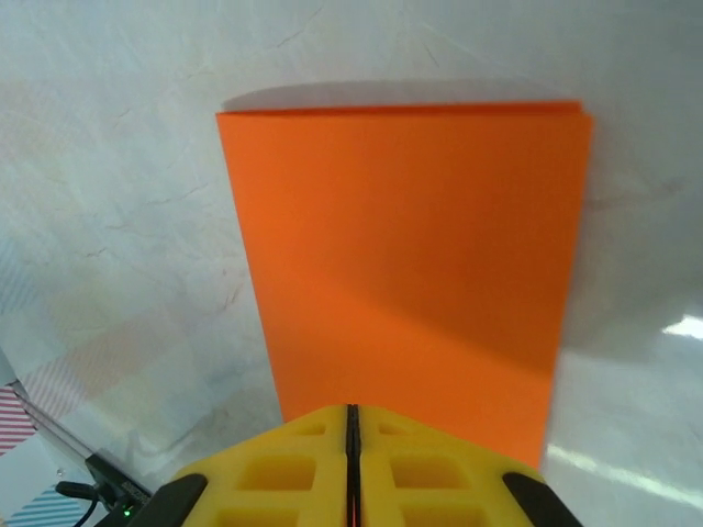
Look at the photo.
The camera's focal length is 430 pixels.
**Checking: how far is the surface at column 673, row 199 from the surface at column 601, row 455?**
6.5cm

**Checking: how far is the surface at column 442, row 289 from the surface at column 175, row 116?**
10.3cm

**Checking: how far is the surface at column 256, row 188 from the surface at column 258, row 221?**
1.1cm

